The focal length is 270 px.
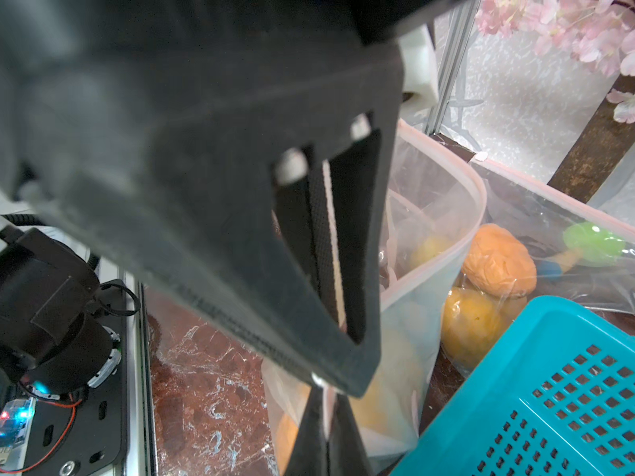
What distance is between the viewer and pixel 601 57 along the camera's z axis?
271 mm

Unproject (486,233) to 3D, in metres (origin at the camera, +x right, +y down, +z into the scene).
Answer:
(0.180, -0.004, 0.279)

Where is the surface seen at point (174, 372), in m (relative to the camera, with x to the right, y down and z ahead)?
(-0.149, 0.132, 0.284)

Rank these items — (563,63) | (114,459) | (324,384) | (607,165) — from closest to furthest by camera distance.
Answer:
(324,384) < (114,459) < (607,165) < (563,63)

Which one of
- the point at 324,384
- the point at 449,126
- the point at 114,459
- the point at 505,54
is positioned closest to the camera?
the point at 324,384

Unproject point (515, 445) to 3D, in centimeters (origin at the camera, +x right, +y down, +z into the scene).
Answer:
(18.2, 17.7, 23.7)

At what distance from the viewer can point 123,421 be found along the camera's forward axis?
0.249 metres

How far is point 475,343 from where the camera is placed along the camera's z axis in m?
0.254

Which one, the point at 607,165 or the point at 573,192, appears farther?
the point at 573,192

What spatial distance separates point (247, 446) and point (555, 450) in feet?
0.924

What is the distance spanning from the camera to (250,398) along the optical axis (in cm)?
26.6

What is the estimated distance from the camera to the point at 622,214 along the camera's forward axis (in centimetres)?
44.9

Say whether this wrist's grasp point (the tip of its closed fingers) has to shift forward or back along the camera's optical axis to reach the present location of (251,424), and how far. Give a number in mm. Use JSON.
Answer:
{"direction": "forward", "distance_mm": 156}

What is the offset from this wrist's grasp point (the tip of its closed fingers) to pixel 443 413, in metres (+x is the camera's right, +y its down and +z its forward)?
(0.079, 0.056, 0.077)

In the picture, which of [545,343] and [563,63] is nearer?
[545,343]

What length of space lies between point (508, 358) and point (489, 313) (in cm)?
7.1

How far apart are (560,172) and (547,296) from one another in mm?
235

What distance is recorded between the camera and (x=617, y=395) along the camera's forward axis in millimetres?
208

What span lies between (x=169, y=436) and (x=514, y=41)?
80.4cm

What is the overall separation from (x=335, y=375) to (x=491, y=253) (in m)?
0.262

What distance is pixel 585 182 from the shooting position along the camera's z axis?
1.130 ft

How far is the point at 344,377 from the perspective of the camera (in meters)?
0.064

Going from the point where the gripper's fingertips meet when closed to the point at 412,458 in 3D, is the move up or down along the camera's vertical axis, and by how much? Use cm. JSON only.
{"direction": "down", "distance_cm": 7.3}

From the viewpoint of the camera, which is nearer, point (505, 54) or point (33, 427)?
point (33, 427)

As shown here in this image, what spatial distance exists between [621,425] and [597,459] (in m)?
0.039

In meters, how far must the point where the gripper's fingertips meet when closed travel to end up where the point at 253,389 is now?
0.211

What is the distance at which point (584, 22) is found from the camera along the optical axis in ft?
0.924
